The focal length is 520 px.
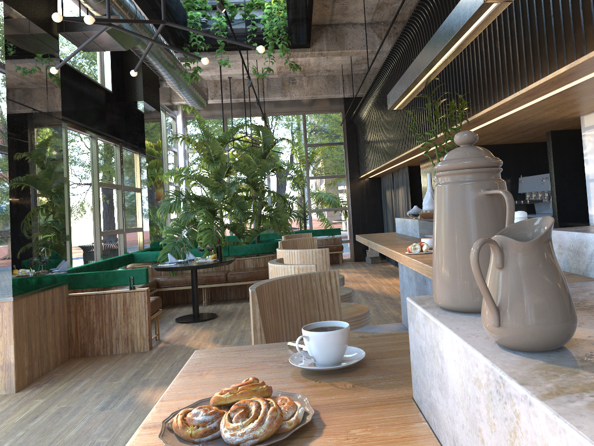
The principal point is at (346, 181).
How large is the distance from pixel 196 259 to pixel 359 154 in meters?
6.38

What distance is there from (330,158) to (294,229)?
196cm

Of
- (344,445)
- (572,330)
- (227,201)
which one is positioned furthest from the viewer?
(227,201)

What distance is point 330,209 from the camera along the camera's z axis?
12.7m

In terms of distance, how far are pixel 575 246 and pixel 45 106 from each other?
16.4ft

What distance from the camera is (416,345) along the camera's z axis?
2.39 ft

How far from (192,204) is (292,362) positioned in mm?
7990

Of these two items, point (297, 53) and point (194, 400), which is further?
point (297, 53)

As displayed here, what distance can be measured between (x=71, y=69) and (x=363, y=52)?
4541mm

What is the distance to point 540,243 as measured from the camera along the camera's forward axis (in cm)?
47

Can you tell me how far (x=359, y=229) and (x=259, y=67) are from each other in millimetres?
4496

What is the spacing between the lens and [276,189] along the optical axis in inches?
500

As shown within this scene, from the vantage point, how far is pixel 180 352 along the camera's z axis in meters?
5.17

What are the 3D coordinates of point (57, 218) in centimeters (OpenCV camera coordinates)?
(-288, 37, 513)

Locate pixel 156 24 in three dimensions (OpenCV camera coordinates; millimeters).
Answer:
(-2638, -2184, 7169)

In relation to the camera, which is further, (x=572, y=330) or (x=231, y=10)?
(x=231, y=10)

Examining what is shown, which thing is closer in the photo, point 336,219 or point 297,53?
point 297,53

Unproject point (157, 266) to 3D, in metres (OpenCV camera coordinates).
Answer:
(-2.40, 1.07, 6.55)

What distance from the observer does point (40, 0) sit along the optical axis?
505 cm

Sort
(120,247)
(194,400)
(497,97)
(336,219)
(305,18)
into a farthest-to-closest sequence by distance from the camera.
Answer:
(336,219)
(120,247)
(305,18)
(497,97)
(194,400)

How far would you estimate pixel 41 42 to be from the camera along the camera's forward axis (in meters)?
5.02

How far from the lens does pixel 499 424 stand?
1.40 feet

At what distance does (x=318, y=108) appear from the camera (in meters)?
12.8
